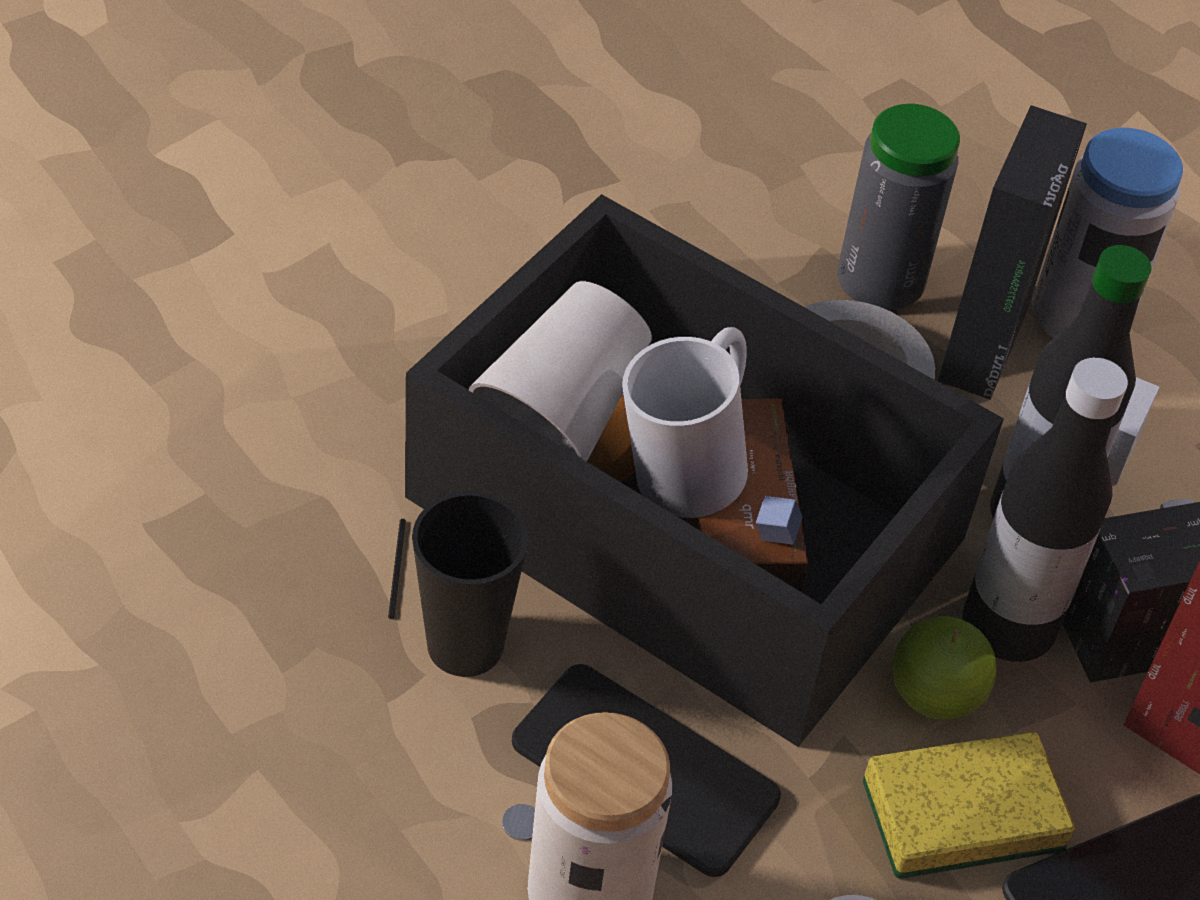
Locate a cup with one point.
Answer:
(470, 553)

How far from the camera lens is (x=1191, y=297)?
5.217 ft

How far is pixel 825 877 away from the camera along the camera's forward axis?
4.170 ft

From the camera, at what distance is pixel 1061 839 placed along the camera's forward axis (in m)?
1.28

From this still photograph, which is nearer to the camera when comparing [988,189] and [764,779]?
[764,779]

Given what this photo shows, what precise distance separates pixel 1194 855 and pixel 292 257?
0.72 metres

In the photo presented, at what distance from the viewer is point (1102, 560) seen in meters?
1.32

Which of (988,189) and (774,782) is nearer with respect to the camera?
(774,782)

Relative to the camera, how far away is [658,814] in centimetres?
115.1

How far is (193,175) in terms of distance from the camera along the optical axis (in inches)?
62.84

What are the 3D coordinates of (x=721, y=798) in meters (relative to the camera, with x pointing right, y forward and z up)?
(0.070, 1.290, -0.202)

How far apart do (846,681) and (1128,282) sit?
0.29 metres

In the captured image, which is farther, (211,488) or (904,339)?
(904,339)

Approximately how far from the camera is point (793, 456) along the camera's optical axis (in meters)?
1.47

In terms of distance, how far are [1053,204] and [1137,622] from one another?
26.4cm

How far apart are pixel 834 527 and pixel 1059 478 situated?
0.21 metres

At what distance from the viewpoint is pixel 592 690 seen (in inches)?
52.39

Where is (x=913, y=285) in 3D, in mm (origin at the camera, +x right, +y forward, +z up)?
(217, 1540, 114)

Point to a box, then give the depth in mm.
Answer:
[1011, 250], 1411 mm
